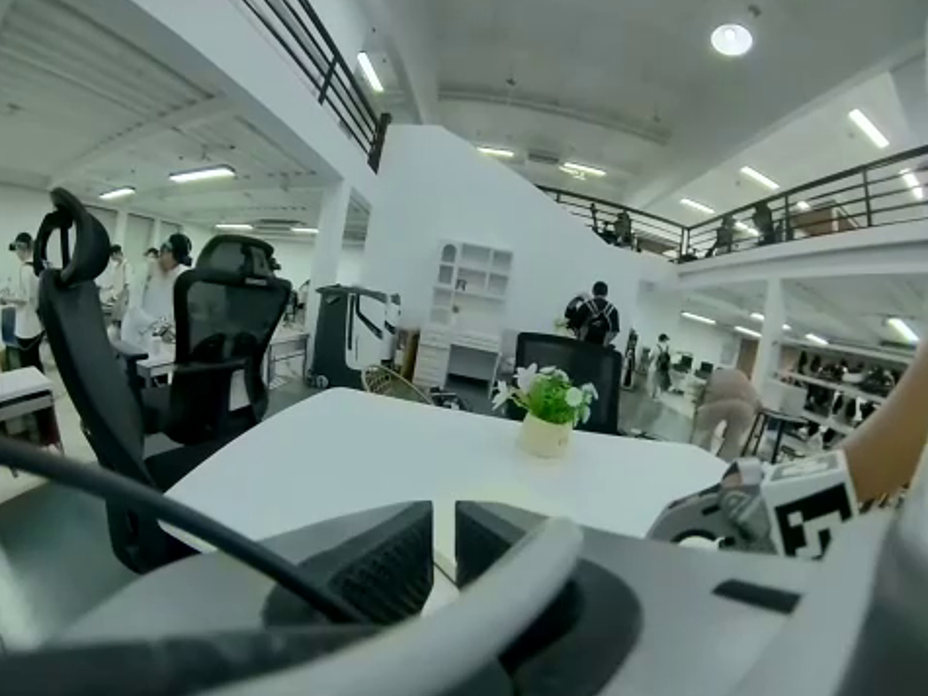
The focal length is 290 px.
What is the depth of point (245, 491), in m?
0.340
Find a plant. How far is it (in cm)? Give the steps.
Pixel: (546, 391)
Edges: (539, 420), (552, 368)
Apparent size = √((552 − 539)² + (420 − 368)²) = 54 px
Physical size ≈ 11.5 cm
Distance = focal length × physical size / apparent size = 290 × 11.5 / 54 = 61.8 cm
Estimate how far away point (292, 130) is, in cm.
202.9
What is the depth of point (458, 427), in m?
0.696
